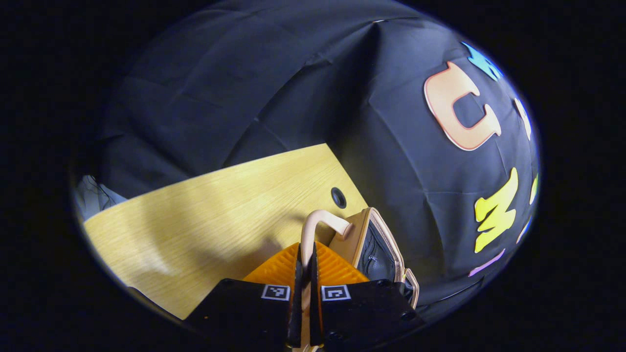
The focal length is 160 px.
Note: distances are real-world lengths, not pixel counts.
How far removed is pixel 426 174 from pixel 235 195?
425 millimetres

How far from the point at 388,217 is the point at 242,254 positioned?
1.417 feet

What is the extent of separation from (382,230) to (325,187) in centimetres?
13.7

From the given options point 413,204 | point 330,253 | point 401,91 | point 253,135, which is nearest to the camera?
point 330,253

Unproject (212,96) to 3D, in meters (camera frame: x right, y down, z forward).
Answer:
(-0.273, -0.252, 0.303)

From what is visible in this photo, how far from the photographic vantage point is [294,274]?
8.4 cm

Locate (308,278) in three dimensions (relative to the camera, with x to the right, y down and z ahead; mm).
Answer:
(-3, 83, 89)

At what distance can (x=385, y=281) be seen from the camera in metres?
0.061

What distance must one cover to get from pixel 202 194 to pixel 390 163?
40.0 cm

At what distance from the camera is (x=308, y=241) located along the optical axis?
12.5 cm

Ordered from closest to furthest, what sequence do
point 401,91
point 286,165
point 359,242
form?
point 359,242, point 286,165, point 401,91

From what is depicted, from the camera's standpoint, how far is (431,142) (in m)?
0.298

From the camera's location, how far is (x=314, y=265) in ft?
0.319

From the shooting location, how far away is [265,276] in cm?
7.8

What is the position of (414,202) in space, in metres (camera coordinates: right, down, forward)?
(0.291, 0.079, 0.369)

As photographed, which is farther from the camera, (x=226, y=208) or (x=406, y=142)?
(x=406, y=142)

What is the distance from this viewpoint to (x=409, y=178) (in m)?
0.357

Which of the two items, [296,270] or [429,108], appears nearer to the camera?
[296,270]

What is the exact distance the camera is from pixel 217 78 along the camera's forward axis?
0.264 meters

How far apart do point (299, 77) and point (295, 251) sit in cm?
46.4

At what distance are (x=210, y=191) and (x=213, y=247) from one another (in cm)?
5.7

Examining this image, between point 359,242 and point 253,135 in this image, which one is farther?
point 253,135

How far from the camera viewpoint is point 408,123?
31.0 centimetres
